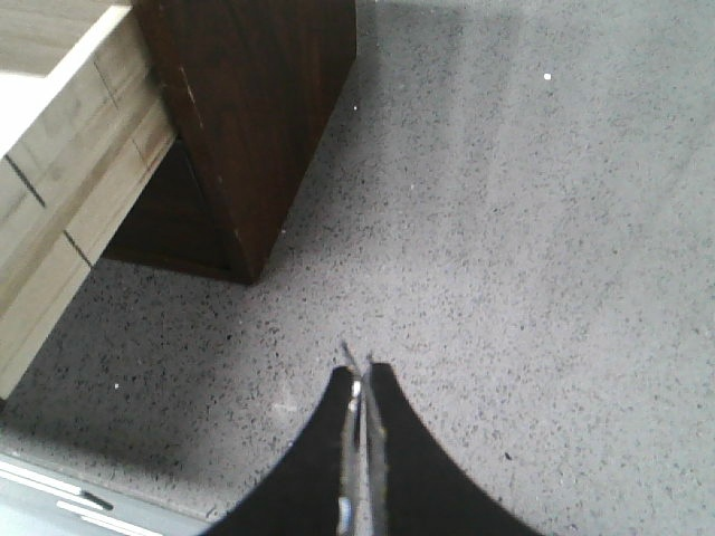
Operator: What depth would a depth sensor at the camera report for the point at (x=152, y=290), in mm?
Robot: 336
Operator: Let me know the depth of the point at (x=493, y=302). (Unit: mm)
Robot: 323
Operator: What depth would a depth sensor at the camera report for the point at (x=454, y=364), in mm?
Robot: 300
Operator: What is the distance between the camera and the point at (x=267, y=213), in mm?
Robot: 330
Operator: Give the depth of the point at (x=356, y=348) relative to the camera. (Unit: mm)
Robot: 308
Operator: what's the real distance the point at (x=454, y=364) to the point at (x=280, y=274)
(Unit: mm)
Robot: 119
